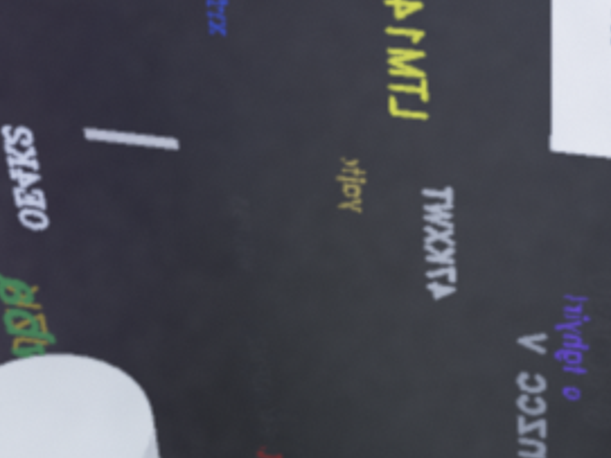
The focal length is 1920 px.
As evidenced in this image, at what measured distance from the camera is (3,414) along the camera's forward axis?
25.7cm

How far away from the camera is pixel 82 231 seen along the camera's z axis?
0.290 m

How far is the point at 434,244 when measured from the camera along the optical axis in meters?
0.272

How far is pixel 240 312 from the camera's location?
29.1cm

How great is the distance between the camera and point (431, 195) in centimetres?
26.6
